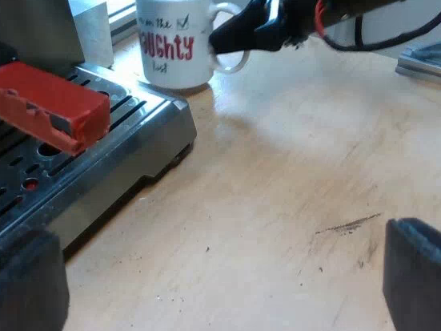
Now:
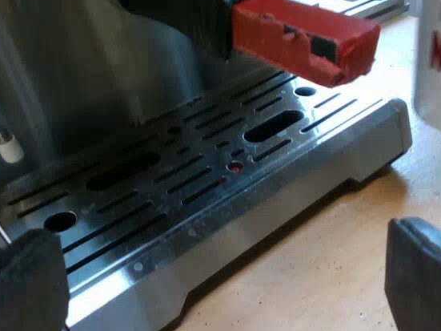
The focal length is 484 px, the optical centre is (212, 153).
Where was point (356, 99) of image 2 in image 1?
[145, 101]
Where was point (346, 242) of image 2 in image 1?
[144, 233]
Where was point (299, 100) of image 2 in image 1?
hidden
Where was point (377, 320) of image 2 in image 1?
[171, 298]
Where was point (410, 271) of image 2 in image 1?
on the gripper
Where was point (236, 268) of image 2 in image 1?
hidden
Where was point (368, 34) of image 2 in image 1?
[98, 109]
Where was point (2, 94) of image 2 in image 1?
out of view
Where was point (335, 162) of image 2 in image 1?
[128, 164]
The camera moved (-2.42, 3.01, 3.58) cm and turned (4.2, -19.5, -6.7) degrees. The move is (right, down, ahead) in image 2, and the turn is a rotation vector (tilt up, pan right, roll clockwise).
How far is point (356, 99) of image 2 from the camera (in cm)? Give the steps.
Same point in image 1: (145, 101)
Lens distortion: small
With the camera's turn undone = (145, 101) rotated by (-4.2, 19.5, 6.7) degrees = (316, 139)
Disparity in x = 316 − 356 = -40 px
Pixels from centre = 316 − 212 = 104 px
Depth = (focal length × move right − pixels from centre × move ahead) / disparity = (484 × (-2.42) − 104 × 3.58) / (-40) = (-1171.28 − 372.32) / (-40) = -1543.6 / (-40) = 38.6 cm
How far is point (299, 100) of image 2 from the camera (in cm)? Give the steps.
Same point in image 1: hidden, so can't triangulate
Depth ≈ 38.9 cm
